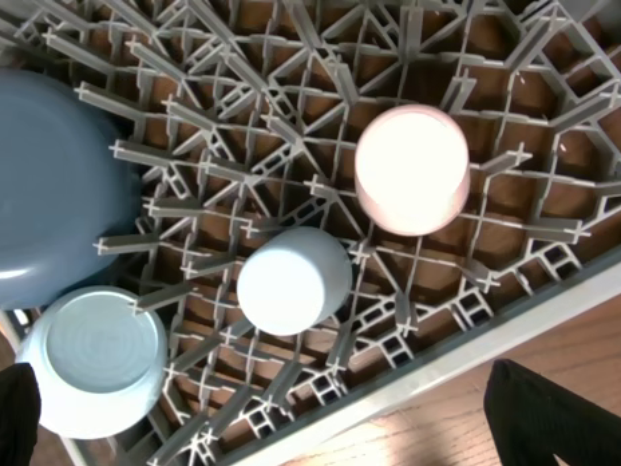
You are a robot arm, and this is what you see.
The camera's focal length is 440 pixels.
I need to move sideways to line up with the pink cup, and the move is 3.0 in to the right.
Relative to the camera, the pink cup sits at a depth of 9.0 in.
